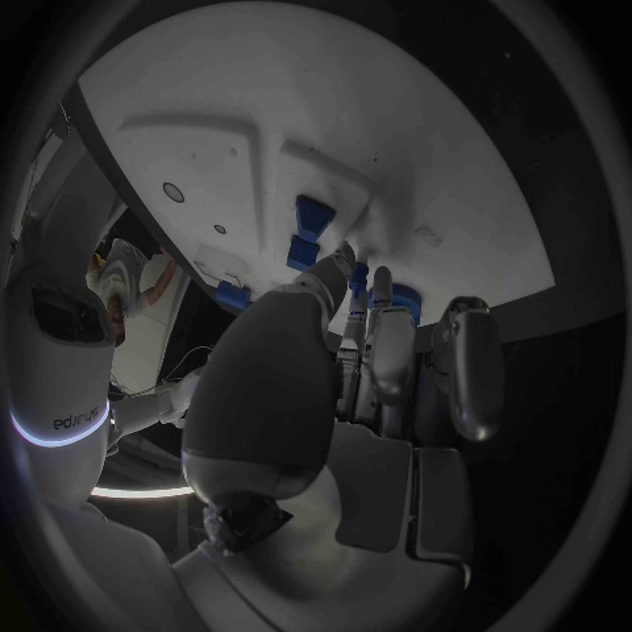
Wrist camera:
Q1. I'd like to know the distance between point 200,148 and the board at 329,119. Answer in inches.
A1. ~3.0 in

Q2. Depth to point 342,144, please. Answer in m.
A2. Depth: 0.073 m.

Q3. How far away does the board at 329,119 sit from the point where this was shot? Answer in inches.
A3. 2.5 in from the camera.

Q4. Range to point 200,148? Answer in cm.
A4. 7.5 cm from the camera.

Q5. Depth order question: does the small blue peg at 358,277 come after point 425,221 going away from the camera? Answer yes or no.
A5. Yes

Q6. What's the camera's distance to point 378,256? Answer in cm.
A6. Point 378,256 sits about 14.1 cm away.

